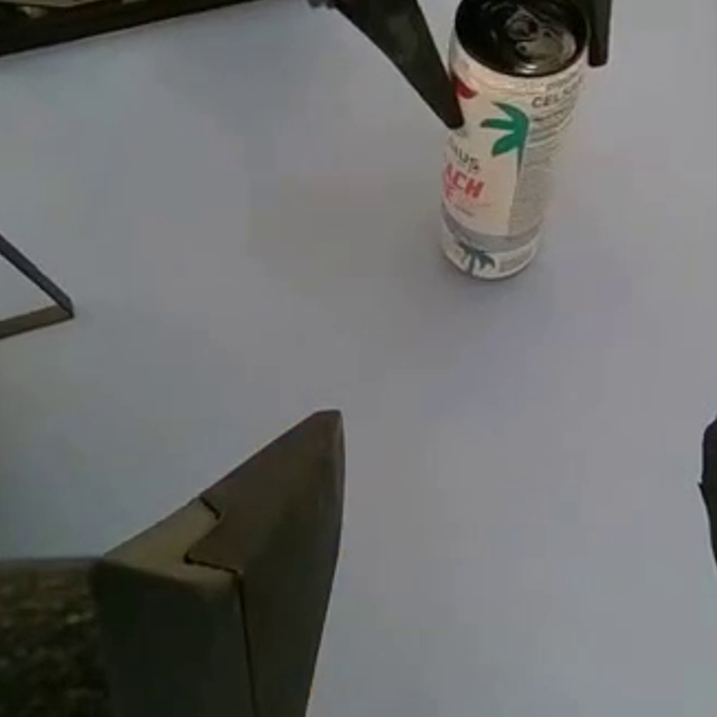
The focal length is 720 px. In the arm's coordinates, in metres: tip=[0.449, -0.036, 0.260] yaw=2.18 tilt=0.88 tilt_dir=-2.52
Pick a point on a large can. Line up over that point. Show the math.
Large can: pixel (522, 25)
Spot straight below the gripper: (489, 641)
Gap right in the image ~ 0.012 m
Gap up in the image ~ 0.215 m
Image right, in the arm's axes = (cos(yaw), sin(yaw)) = (cos(2.18), sin(2.18)) = (-0.572, 0.820)
Image up, in the arm's axes = (-sin(yaw), cos(yaw)) = (-0.820, -0.572)
Move = gap right * image right + gap up * image up = 0.012 * (-0.572, 0.820) + 0.215 * (-0.820, -0.572) = (-0.183, -0.113) m
Target = tip + move = (0.449, -0.036) + (-0.183, -0.113) = (0.266, -0.149) m
Length of the move = sqrt((-0.183)**2 + (-0.113)**2) = 0.215 m
Lined up before moving (within 0.02 m)? 0.215 >= 0.02, so no
